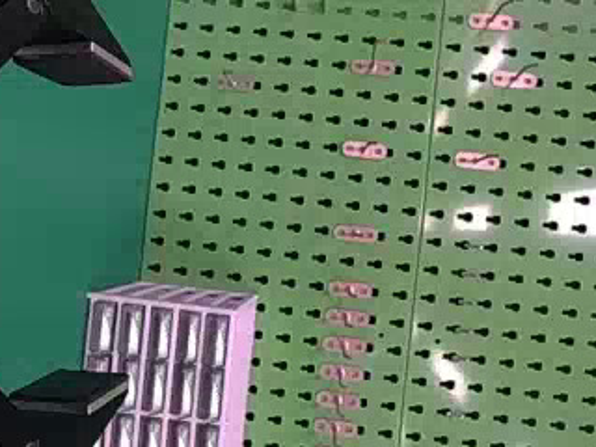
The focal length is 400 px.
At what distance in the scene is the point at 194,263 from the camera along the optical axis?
738 mm

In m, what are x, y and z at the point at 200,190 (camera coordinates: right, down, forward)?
(-0.175, -0.059, 0.739)

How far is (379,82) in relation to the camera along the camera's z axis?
27.85 inches

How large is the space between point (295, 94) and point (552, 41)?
0.461m

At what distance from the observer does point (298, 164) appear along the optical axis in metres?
0.720

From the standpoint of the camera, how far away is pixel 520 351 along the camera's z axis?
0.676m

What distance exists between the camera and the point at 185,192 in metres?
0.742

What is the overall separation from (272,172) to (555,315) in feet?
1.848

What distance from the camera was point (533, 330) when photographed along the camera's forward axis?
2.212ft

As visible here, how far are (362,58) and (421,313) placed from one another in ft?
1.526

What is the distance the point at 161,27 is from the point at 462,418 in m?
0.871

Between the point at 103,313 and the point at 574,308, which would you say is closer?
the point at 103,313

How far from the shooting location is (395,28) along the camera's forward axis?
2.313 ft

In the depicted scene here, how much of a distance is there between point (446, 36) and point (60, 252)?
69.6 centimetres

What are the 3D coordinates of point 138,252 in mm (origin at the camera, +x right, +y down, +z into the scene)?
(-283, 52, 734)

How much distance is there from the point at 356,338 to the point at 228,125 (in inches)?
17.49

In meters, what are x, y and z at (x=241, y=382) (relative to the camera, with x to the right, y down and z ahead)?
(-0.092, 0.260, 0.659)

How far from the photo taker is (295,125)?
72.2cm

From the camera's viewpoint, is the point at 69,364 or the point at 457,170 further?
the point at 457,170

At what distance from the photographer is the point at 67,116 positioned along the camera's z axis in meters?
0.522

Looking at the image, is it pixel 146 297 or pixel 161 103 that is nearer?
pixel 146 297
